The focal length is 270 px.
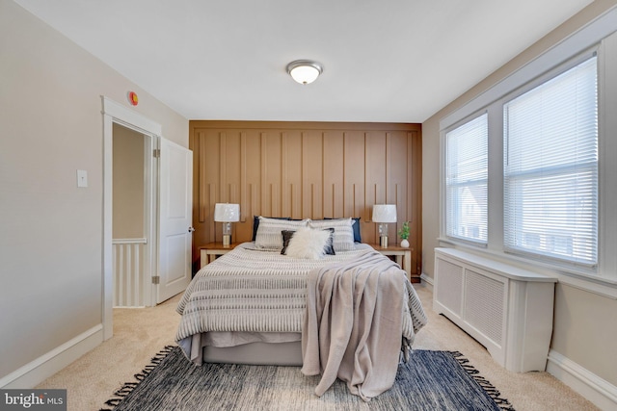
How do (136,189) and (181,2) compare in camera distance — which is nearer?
(181,2)

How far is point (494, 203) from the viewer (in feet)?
8.36

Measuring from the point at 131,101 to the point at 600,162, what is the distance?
3.76m

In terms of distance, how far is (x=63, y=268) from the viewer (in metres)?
1.99

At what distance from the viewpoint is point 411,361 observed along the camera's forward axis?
2.05 metres

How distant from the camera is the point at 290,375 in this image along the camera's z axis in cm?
186

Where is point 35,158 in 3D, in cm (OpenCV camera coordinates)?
(-180, -31, 179)

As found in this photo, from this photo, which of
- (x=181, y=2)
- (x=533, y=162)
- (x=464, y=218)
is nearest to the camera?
(x=181, y=2)

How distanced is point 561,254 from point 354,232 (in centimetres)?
214

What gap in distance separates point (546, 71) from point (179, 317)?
3874 mm

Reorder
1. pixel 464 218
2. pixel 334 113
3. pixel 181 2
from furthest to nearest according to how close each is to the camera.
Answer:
pixel 334 113 > pixel 464 218 > pixel 181 2

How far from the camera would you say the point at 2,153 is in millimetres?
1605

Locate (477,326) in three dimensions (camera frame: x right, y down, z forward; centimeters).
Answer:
(142, 102, 229)

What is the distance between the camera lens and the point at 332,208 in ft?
13.4

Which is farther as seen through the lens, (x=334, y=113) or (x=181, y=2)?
(x=334, y=113)

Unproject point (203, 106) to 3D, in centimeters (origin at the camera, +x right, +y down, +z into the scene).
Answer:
(-133, -127, 346)

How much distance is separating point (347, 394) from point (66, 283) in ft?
7.04

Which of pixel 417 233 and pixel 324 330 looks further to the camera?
pixel 417 233

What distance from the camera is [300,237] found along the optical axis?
2918 millimetres

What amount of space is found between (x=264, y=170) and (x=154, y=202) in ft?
5.00

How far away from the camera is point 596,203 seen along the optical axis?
1659mm

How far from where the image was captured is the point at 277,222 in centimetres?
340

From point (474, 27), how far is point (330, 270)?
197 cm
